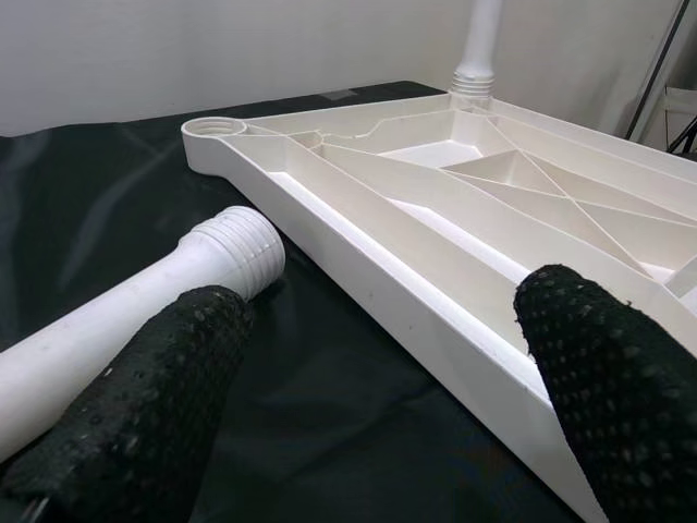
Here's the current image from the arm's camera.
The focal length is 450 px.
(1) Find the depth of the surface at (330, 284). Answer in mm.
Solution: 276 millimetres
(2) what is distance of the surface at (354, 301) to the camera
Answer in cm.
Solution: 26.7 centimetres
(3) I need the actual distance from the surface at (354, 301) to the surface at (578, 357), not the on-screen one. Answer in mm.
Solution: 194 millimetres
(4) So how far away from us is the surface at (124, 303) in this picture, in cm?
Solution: 20.5 centimetres
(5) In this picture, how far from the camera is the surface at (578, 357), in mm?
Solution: 77 millimetres
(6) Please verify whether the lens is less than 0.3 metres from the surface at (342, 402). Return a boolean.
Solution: true
